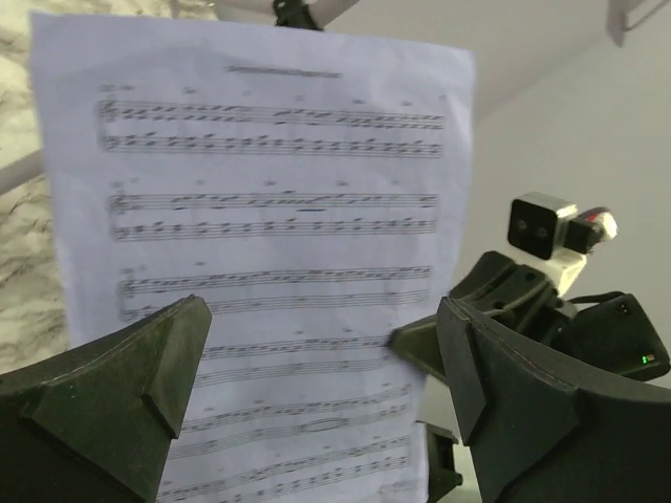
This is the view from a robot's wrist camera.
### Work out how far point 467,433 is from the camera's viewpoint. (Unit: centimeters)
12.2

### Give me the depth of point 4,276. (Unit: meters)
0.290

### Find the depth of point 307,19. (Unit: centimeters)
32.9

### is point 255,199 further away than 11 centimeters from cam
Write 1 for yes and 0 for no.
1

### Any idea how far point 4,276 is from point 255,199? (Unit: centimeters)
22.2

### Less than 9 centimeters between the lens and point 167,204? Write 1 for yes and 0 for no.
0

